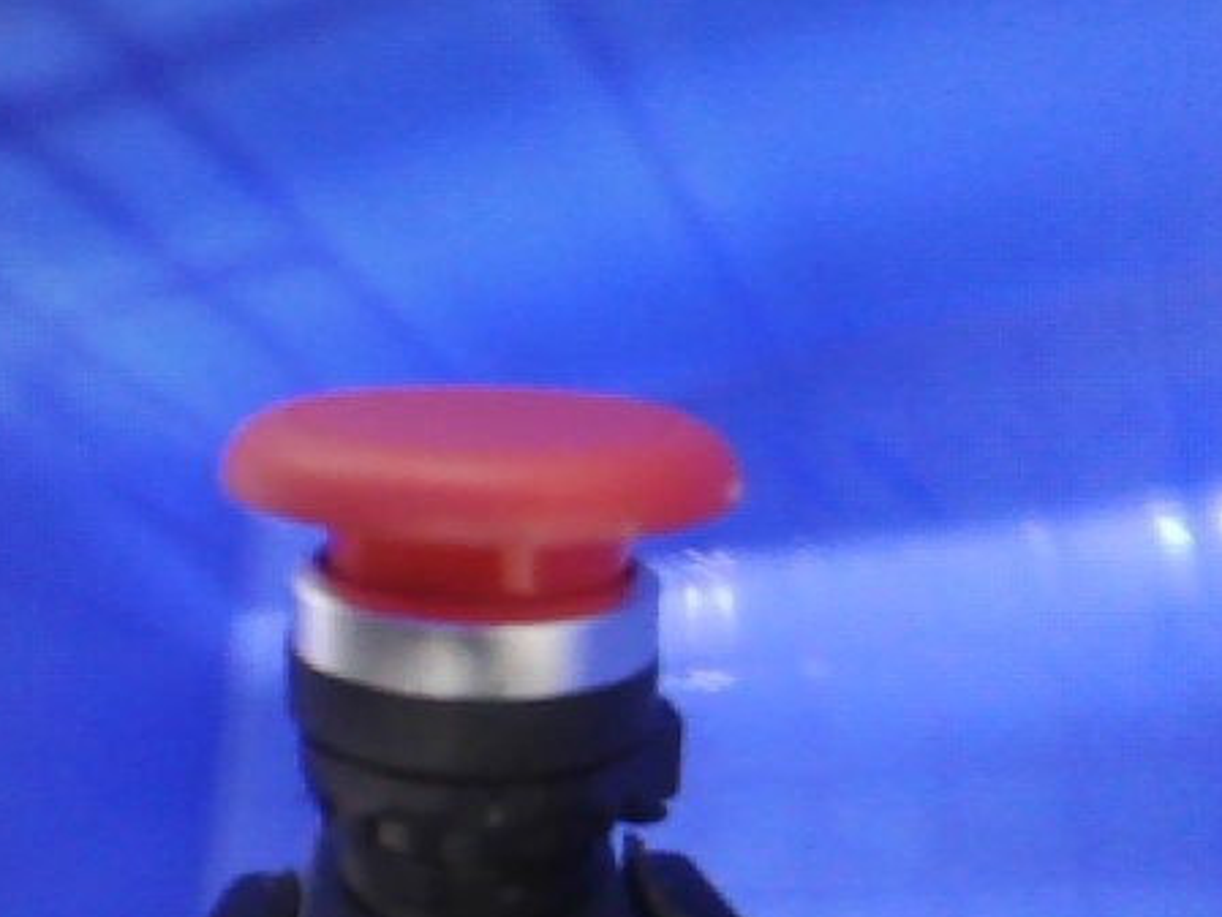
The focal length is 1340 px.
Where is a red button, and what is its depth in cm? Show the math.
Position in the image: (466, 502)
Edge pixels: (249, 504), (730, 504)
Span in the image = 730 - 249 = 481 px
Real span ≈ 3.3 cm
Depth = focal length * real span / span in the image = 1340 * 3.3 / 481 = 9.2 cm
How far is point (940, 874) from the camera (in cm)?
23.6
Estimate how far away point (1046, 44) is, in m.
0.19
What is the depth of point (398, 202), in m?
0.23
